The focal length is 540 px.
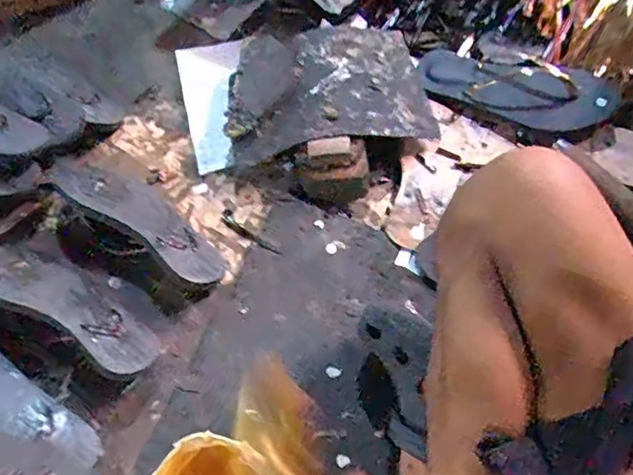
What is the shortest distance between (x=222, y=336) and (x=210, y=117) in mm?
311

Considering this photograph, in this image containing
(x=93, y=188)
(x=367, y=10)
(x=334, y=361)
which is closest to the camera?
(x=334, y=361)

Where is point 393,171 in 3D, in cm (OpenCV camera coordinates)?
(9.6, -8.2, 67.9)

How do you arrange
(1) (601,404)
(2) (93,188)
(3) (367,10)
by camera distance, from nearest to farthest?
(1) (601,404) → (2) (93,188) → (3) (367,10)

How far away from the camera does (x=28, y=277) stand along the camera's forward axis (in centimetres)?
58.9

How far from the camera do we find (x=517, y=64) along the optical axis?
70.6 centimetres

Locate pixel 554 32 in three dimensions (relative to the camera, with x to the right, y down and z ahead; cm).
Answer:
(33.3, -28.7, 76.3)

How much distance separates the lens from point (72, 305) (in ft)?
1.881

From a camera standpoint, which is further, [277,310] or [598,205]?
[277,310]

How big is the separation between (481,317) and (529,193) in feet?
0.339

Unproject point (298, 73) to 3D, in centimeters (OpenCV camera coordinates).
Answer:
(-2.2, -20.9, 69.5)

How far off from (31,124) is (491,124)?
1.918 feet

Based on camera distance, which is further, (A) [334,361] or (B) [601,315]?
(A) [334,361]

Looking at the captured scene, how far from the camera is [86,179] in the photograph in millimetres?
662

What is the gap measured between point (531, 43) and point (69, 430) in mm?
759

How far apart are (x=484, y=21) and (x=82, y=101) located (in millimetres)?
567

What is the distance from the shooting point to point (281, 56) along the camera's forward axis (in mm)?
718

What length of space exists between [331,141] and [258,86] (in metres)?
0.132

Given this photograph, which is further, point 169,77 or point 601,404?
point 169,77

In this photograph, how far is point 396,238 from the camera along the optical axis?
0.637 metres

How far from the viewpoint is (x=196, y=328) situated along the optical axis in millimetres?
598

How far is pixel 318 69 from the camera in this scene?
0.695 m

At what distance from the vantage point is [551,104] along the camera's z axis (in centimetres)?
69.5
